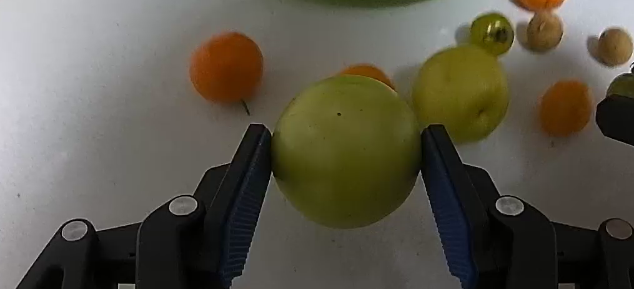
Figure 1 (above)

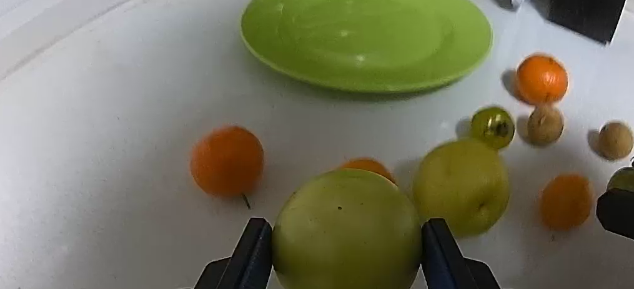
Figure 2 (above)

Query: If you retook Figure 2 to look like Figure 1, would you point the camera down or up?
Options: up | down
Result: down
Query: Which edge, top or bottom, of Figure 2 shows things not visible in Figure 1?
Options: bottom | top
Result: top
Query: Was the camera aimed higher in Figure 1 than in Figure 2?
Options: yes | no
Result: no
